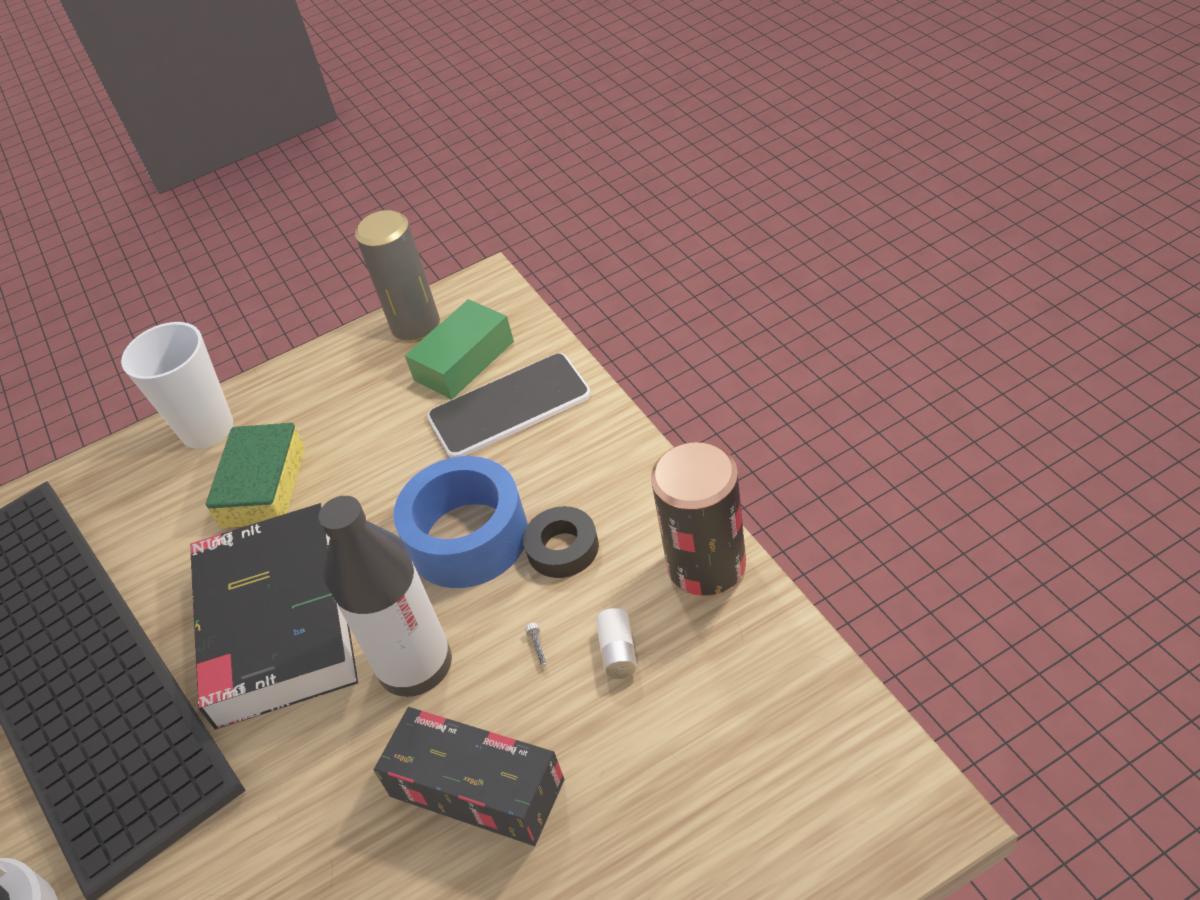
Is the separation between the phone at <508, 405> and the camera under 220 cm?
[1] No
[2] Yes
2
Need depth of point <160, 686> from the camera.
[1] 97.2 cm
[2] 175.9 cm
1
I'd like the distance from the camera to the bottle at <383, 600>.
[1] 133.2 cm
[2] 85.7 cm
2
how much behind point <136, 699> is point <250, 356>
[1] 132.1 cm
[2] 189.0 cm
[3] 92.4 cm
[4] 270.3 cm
1
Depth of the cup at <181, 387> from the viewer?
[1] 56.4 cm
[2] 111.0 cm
2
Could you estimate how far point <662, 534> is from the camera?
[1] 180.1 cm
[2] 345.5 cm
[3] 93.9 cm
3
